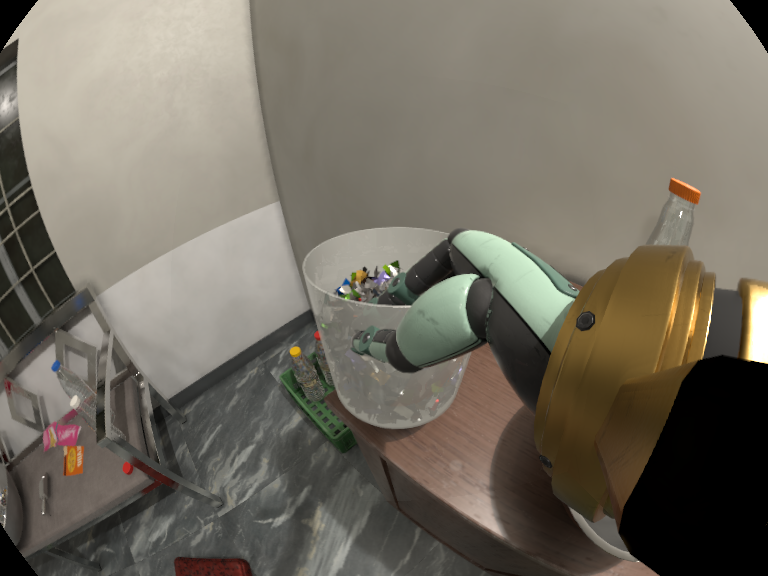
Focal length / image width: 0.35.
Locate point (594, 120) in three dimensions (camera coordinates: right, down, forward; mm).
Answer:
(315, -250, 263)

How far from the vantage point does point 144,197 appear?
70.8 cm

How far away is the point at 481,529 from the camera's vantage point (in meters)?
0.159

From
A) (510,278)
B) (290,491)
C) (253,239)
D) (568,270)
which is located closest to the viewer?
(510,278)

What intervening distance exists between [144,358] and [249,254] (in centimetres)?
73.6

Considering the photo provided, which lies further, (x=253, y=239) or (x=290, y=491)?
(x=253, y=239)

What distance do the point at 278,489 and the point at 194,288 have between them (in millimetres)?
915

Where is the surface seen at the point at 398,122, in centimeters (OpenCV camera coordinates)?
(3.2, -36.8, 52.7)

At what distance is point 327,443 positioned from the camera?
96.8 centimetres

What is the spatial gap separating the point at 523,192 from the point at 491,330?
452 mm

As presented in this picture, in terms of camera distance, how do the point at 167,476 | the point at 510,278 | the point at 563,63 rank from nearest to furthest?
the point at 510,278 → the point at 563,63 → the point at 167,476

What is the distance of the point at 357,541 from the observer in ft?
2.082

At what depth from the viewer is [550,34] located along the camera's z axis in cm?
22.5

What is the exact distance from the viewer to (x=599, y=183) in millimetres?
308

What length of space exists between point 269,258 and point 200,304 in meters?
0.407

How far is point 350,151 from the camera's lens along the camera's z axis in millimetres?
681

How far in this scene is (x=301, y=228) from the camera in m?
1.127

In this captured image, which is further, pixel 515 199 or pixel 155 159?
pixel 155 159

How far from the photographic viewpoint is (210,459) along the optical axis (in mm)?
866

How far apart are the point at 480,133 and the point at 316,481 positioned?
1.182m

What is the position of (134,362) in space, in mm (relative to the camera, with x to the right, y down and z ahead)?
(-1062, 317, 776)

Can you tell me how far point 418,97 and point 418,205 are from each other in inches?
9.88

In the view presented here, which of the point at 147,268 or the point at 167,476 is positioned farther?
the point at 147,268
